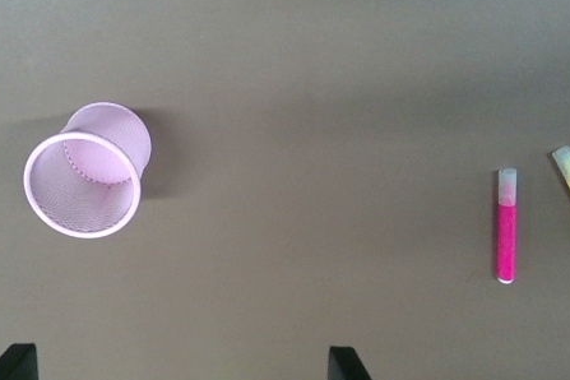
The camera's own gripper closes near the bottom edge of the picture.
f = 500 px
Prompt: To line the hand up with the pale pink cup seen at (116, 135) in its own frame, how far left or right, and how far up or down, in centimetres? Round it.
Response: 7 cm to the left and 9 cm up

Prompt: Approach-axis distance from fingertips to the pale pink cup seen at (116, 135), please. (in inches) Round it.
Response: approx. 9 in

